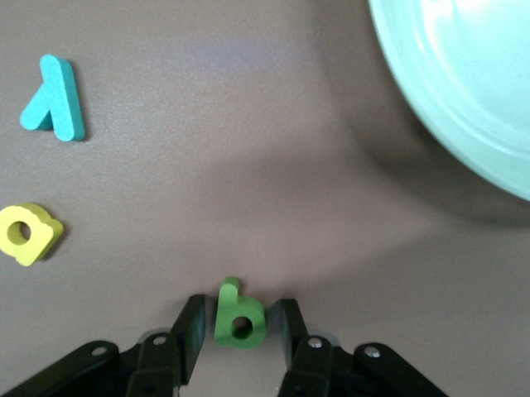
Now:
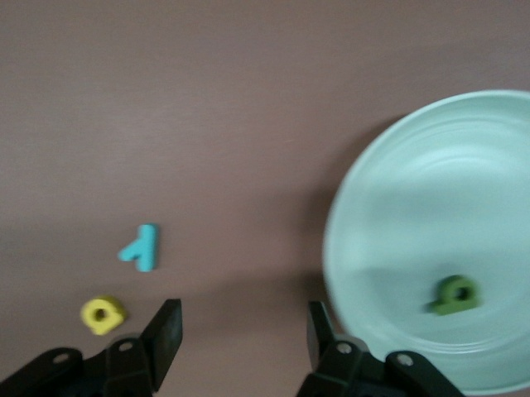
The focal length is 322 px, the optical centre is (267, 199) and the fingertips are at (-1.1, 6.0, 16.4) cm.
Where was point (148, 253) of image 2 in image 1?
[66, 109]
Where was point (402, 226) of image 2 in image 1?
out of view
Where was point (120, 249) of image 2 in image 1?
[21, 108]
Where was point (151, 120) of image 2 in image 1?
out of view
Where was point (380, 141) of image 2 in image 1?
out of view
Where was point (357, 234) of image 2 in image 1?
out of view
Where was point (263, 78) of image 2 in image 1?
out of view
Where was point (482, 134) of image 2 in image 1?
out of view
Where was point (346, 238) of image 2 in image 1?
out of view
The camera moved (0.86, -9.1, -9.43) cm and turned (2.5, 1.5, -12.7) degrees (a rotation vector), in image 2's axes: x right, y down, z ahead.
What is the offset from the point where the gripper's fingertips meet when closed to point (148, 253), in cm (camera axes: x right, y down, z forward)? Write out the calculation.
In image 1: (66, 109)
Lens distortion: small
With the camera's turn undone = (66, 109) rotated by (-2.5, -1.5, 12.7) degrees = (81, 80)
Disparity in y = 80 - 253 = -173 px
Pixels from centre = 80 - 199 = -119 px
Depth = (focal length * move down - pixels from centre * move ahead) / disparity = (322 * (-9.1) - (-119) * (-9.43)) / (-173) = (-2930.2 - 1122.17) / (-173) = -4052.37 / (-173) = 23.4 cm
Right of the camera = (x - centre x) * depth / focal length = (148 - 267) * 23.4 / 322 = -8.6 cm
Down from the camera = (y - centre y) * depth / focal length = (253 - 199) * 23.4 / 322 = 3.9 cm
From the fingertips = (right, down, depth) - fingertips = (-8.6, 3.9, 23.4) - (-1.1, 6.0, 16.4) = (-7.5, -2.1, 7.0) cm
Would closing now pinch that exact spot? no
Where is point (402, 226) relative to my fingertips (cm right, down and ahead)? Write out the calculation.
In image 1: out of view, so can't triangulate
Estimated depth ≈ 22.0 cm
Right of the camera = (x - centre x) * depth / focal length = (402 - 267) * 22.0 / 322 = 9.2 cm
Down from the camera = (y - centre y) * depth / focal length = (226 - 199) * 22.0 / 322 = 1.8 cm
From the fingertips = (right, down, depth) - fingertips = (9.2, 1.8, 22.0) - (-1.1, 6.0, 16.4) = (10.3, -4.2, 5.6) cm
Would closing now pinch that exact spot? no
